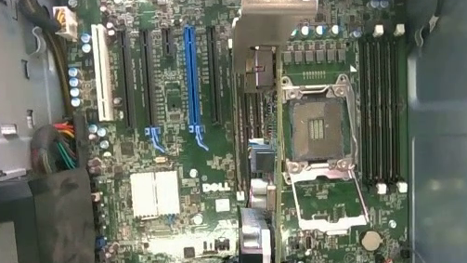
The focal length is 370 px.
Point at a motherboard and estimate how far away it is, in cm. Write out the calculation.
Position in the image: (183, 143)
Endpoints: (86, 127), (405, 104)
Size in the image = sqrt((405 - 86)^2 + (127 - 104)^2) = 320 px
Physical size: about 30.5 cm
Distance = focal length * physical size / size in the image = 370 * 30.5 / 320 = 35.3 cm
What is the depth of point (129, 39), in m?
0.339
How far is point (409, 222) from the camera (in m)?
0.365
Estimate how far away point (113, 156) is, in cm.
34.8
